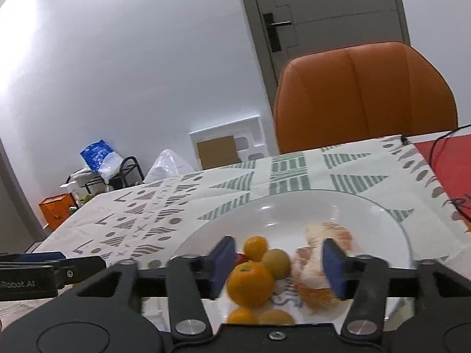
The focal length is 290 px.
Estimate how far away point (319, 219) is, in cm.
28.3
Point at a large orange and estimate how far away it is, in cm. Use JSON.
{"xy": [250, 285], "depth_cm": 21.2}
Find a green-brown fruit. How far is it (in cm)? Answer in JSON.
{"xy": [276, 262], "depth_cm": 23.5}
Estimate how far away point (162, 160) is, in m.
1.660
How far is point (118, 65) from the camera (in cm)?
160.5
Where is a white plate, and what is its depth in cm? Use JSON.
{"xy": [386, 224], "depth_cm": 22.9}
